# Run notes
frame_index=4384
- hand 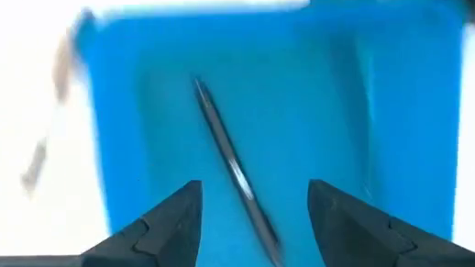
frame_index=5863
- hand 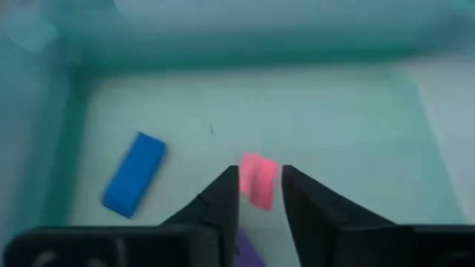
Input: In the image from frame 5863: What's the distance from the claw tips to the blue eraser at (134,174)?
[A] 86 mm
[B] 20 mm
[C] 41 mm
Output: A
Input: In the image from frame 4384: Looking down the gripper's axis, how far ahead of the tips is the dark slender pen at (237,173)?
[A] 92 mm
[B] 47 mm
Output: A
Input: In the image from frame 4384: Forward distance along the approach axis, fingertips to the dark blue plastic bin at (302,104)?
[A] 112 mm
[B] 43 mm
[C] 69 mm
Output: A
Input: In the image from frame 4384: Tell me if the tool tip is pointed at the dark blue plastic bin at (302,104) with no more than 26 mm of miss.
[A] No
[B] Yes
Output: A
